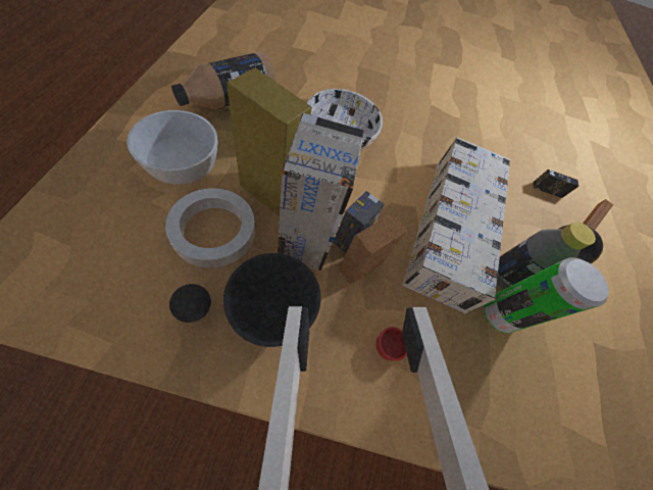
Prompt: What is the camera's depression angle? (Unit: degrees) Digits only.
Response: 60

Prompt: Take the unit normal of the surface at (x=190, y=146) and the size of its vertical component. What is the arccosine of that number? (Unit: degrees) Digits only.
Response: 0

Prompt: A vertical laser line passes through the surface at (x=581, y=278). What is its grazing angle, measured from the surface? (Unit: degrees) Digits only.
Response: 90

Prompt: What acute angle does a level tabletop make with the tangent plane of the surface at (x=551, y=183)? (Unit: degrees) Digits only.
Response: 89

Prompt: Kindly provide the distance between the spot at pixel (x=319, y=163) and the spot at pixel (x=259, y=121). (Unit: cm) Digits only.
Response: 10.2

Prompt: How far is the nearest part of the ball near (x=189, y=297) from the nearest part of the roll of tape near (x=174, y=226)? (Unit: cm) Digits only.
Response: 3.1

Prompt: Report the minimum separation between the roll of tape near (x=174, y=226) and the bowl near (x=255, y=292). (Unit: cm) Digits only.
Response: 3.5

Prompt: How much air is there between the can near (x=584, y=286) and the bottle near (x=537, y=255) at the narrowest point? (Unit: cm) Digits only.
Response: 1.6

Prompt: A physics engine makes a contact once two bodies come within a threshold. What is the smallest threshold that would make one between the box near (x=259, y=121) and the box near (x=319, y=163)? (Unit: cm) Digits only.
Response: 0.8

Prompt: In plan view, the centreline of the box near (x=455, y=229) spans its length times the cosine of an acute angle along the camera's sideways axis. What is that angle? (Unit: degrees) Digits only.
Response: 68

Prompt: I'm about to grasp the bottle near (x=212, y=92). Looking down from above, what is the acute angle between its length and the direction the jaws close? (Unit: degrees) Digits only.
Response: 36

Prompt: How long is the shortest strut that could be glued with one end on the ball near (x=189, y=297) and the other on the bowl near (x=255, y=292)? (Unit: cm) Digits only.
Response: 2.3

